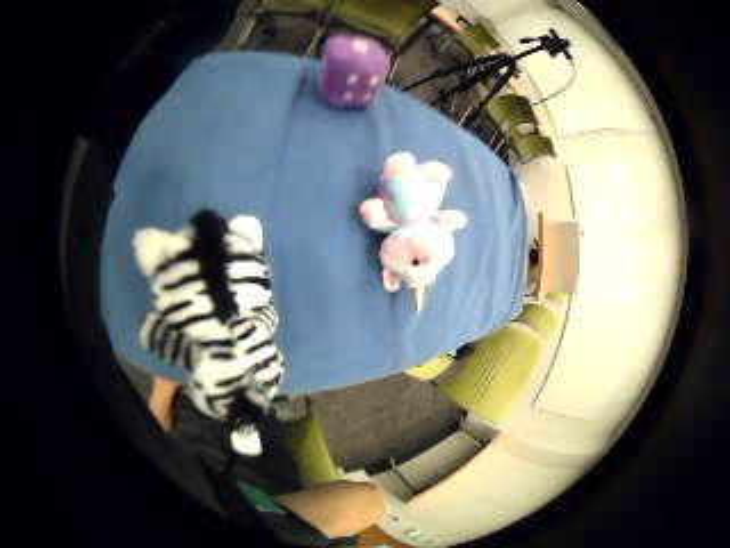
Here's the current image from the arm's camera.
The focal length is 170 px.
Q1. Quick one: depth of point (416, 218) in cm?
A1. 18.0 cm, roughly.

Q2. So which is further, point (487, 167) or point (361, 348)?
A2. Point (487, 167) is the more distant one.

Q3. From the camera's point of view, is point (400, 167) more than 20 cm away? Return a boolean.
A3. false

